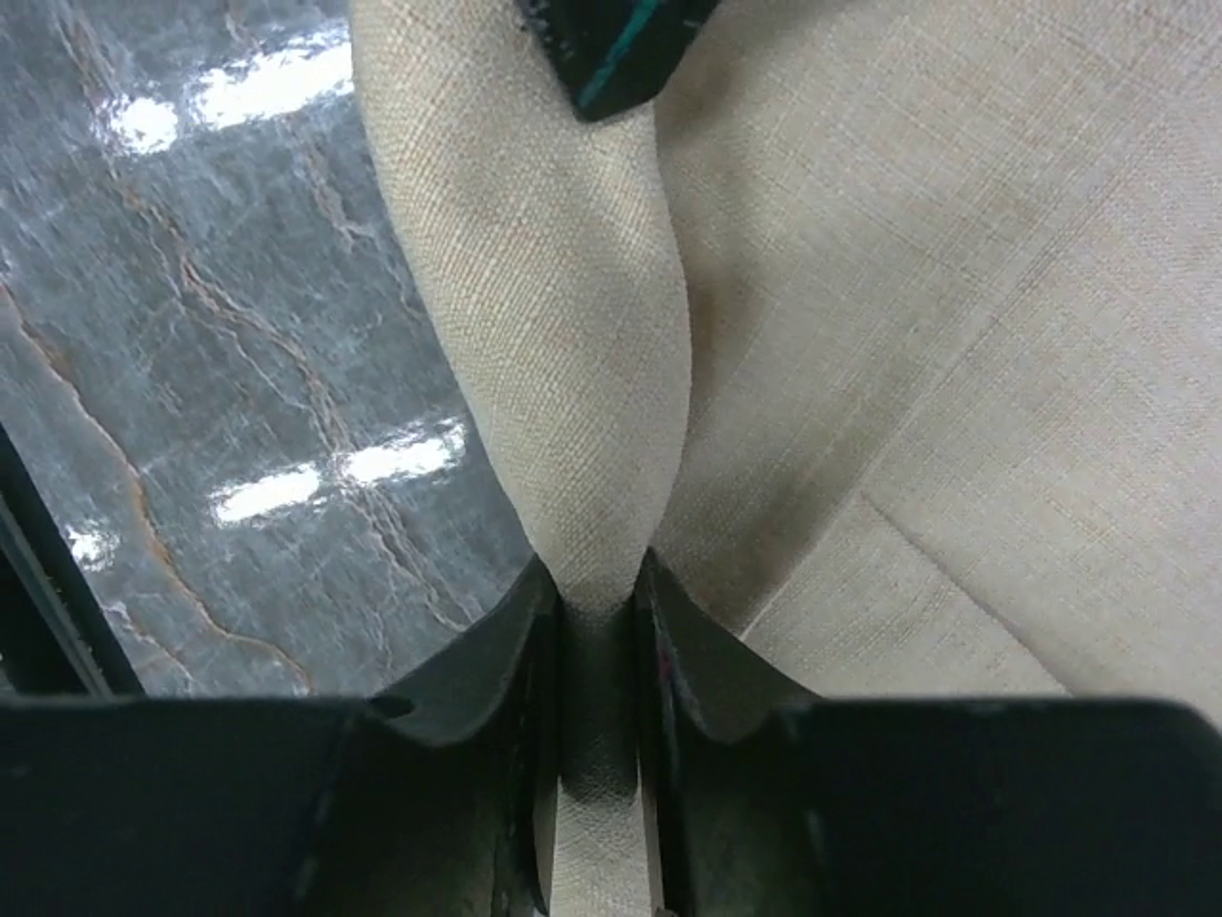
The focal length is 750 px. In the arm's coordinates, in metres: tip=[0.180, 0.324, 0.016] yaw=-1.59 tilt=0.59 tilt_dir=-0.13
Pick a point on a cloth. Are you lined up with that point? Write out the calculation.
Cloth: pixel (850, 325)
Going straight down, the gripper lands at: (598, 564)
Gap right in the picture: about 0.048 m
Gap up in the picture: about 0.046 m
Picture right, in the arm's axes = (cos(yaw), sin(yaw)) = (cos(-1.59), sin(-1.59)) = (-0.019, -1.000)
Picture up, in the arm's axes = (-sin(yaw), cos(yaw)) = (1.000, -0.019)
Move = gap right * picture right + gap up * picture up = 0.048 * (-0.019, -1.000) + 0.046 * (1.000, -0.019) = (0.045, -0.049) m
Target = tip + move = (0.180, 0.324) + (0.045, -0.049) = (0.225, 0.275) m
Length of the move = sqrt(0.045^2 + (-0.049)^2) = 0.067 m
Lined up (within 0.02 m)? 0.067 >= 0.02, so no
